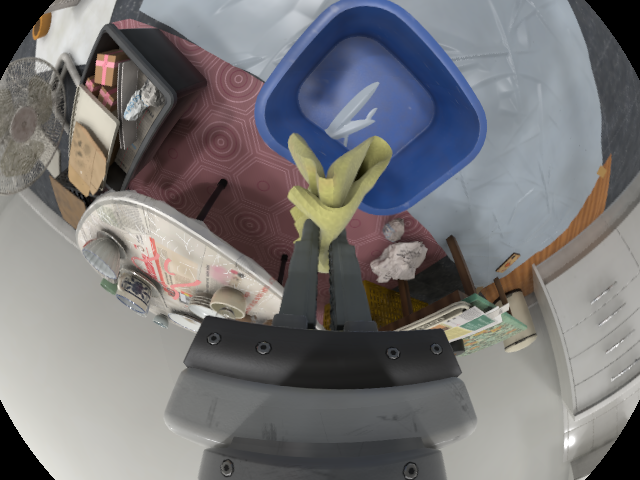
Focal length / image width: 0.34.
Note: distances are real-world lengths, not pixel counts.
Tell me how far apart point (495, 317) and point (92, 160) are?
111.4cm

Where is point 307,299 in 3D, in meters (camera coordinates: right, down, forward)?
(-0.005, 0.024, 0.086)

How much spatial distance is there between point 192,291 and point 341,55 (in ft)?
2.032

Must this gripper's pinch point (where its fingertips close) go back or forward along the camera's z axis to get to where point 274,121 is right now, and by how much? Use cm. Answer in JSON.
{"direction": "forward", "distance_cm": 16.2}

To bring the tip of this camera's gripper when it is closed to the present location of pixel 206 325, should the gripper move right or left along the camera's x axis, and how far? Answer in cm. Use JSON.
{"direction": "left", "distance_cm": 3.8}

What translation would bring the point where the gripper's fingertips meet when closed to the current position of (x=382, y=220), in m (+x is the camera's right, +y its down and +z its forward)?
(0.192, -0.052, 0.482)

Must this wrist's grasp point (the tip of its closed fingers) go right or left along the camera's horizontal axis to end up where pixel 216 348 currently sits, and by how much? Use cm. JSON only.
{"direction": "left", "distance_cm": 3.2}

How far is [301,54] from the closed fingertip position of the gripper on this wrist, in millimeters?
264

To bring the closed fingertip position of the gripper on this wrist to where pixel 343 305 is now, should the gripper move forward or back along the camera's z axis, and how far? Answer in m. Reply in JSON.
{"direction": "back", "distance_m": 0.082}

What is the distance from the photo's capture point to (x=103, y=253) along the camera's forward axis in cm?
27.2

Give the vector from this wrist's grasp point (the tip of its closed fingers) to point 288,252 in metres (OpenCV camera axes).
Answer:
(-0.120, 0.055, 0.625)

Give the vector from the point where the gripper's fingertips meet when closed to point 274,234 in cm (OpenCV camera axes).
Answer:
(-15.8, -1.0, 55.6)

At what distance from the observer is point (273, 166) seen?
532 millimetres

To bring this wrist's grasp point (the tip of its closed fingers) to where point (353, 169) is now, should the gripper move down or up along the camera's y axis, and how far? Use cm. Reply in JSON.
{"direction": "up", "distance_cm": 3.4}

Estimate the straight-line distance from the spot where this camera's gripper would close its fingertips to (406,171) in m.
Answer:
0.359

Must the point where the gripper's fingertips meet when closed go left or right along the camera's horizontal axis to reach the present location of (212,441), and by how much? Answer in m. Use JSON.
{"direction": "left", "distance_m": 0.026}

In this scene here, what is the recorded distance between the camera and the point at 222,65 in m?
0.329

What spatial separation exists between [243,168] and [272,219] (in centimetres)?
19.5

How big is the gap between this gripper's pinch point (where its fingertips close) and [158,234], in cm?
31.0

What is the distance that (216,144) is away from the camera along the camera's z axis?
48.1 centimetres
